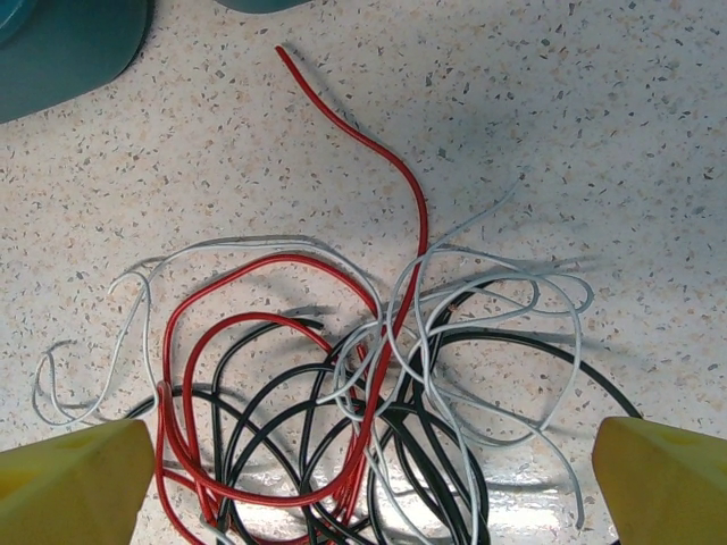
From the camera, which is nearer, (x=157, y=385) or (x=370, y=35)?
(x=370, y=35)

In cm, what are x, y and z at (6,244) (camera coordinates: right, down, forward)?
(-19.2, -1.7, 23.5)

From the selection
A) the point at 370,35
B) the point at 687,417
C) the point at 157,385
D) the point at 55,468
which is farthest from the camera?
the point at 157,385

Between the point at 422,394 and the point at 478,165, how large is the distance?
9.8cm

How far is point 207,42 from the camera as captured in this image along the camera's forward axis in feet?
0.684

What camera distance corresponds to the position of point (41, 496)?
0.064 m

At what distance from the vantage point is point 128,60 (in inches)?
8.22

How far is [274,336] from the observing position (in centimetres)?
20.2

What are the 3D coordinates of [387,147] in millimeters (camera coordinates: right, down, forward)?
(10, -56, 190)

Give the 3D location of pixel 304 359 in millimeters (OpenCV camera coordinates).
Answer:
(-27, 37, 199)

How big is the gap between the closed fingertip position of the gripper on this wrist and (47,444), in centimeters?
6.0

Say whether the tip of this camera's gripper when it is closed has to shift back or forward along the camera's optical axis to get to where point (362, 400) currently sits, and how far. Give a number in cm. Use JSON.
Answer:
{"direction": "forward", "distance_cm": 8.9}

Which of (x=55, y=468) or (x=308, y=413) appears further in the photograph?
(x=308, y=413)

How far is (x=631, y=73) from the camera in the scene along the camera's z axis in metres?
0.170

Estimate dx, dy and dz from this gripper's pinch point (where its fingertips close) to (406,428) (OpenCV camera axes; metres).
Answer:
(0.015, 0.025, 0.082)

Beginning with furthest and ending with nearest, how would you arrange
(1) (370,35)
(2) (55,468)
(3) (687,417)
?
(1) (370,35)
(3) (687,417)
(2) (55,468)

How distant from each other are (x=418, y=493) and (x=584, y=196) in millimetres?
134

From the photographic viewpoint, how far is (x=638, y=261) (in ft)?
0.557

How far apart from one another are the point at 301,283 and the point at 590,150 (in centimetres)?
13.1

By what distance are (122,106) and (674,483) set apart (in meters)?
0.255

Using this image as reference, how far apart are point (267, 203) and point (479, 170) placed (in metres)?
0.094

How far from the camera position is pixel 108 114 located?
0.221m

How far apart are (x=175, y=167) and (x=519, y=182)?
6.20 inches

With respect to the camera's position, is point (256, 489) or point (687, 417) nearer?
point (687, 417)

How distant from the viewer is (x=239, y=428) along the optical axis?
0.653 feet

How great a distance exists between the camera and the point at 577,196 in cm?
17.4

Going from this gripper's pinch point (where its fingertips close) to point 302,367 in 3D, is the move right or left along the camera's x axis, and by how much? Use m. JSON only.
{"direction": "left", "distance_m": 0.027}
